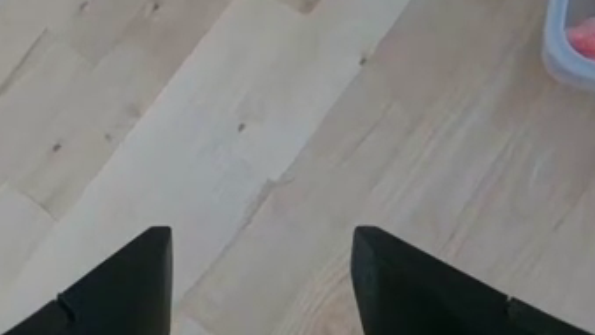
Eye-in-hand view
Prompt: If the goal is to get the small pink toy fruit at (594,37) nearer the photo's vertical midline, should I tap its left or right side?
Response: Right.

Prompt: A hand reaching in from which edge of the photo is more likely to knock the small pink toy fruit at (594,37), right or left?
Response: Right.

